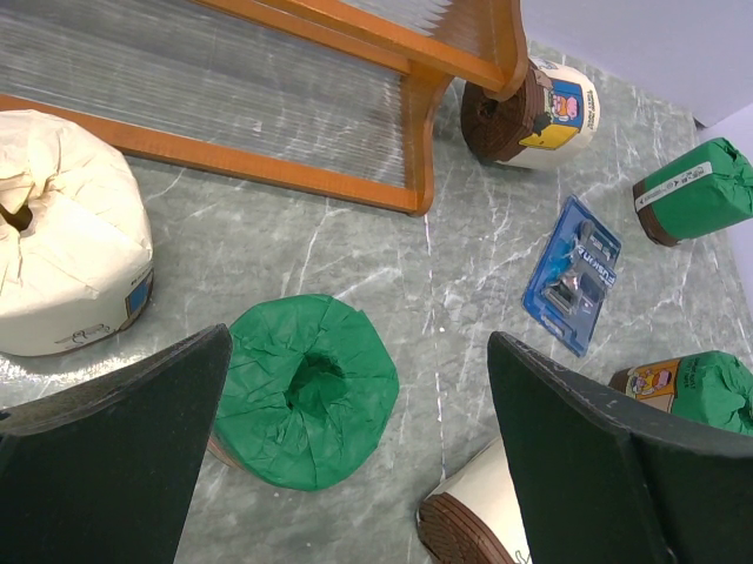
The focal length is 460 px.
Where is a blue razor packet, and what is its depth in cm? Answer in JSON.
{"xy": [573, 276], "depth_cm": 53.2}
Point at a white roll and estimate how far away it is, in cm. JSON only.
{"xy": [74, 269], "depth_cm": 22.6}
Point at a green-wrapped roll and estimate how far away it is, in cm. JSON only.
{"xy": [697, 196], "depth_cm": 58.5}
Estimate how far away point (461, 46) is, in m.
0.39
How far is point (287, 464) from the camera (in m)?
0.25
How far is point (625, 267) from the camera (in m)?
0.61
